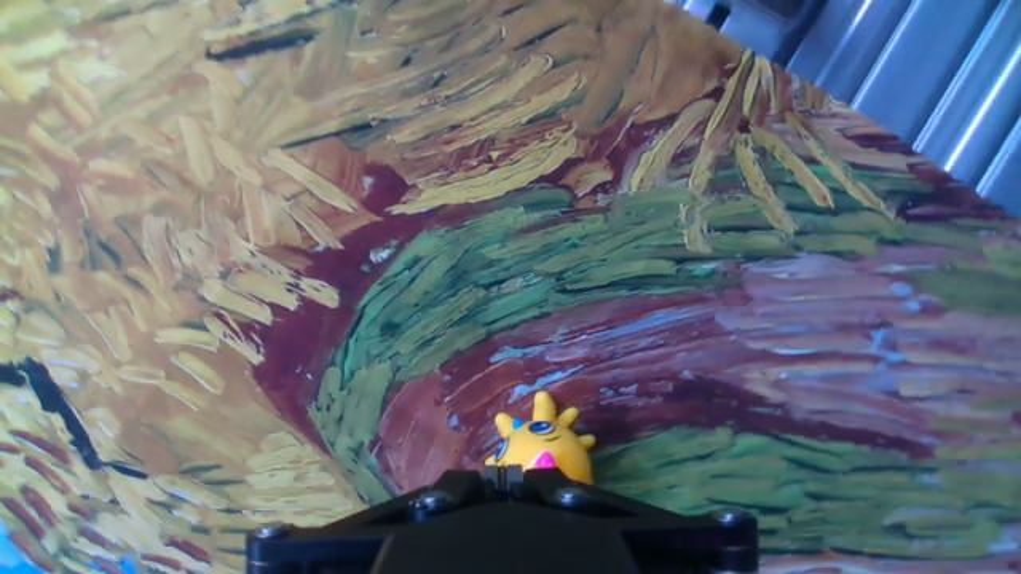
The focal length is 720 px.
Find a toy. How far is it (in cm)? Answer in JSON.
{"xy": [540, 445], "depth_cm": 31.9}
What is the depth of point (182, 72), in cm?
39.0
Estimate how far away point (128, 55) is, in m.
0.39
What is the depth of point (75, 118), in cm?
39.4
